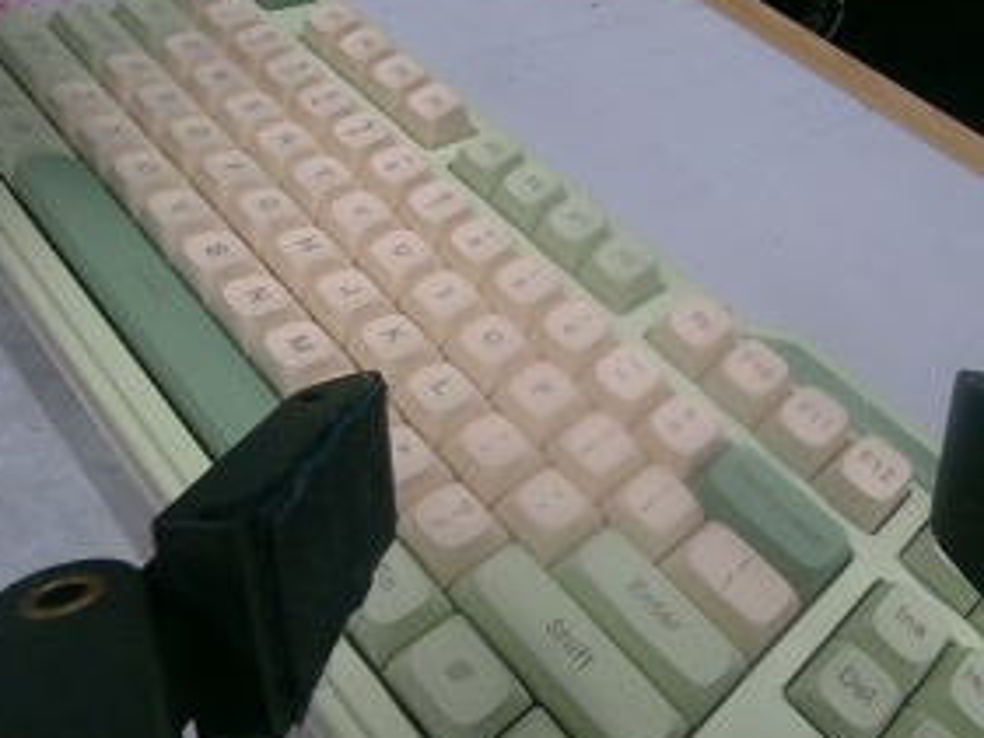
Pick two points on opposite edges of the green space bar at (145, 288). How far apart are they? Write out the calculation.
Actual span ~ 1.8 cm
Edge pixels: (108, 318), (171, 268)
Span in the image = sqrt((171 - 108)**2 + (318 - 268)**2) = 80 px
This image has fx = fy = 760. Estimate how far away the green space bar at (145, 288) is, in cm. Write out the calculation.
Depth = focal length * actual span / span in the image = 760 * 1.8 / 80 = 17.1 cm
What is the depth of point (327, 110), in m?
0.229
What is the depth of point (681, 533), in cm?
16.5
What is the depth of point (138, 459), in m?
0.160
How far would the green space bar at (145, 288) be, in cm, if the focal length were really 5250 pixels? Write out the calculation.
Depth = focal length * actual span / span in the image = 5250 * 1.8 / 80 = 118.1 cm
